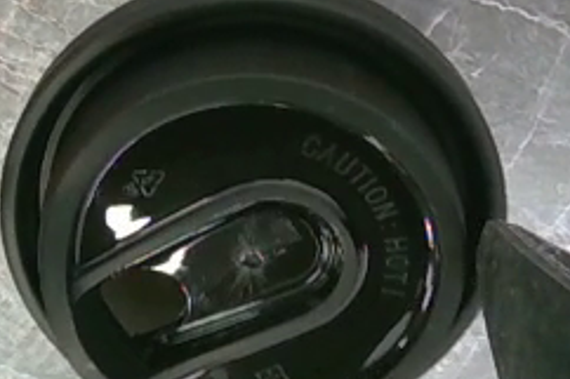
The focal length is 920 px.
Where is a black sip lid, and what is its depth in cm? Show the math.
Location: (253, 189)
Endpoints: (39, 324), (462, 82)
Size in the image = sqrt((462 - 39)^2 + (324 - 82)^2) = 487 px
True size ≈ 7.8 cm
Distance = focal length * true size / size in the image = 920 * 7.8 / 487 = 14.7 cm
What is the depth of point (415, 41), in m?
0.146
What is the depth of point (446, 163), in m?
0.144
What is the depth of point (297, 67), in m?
0.135
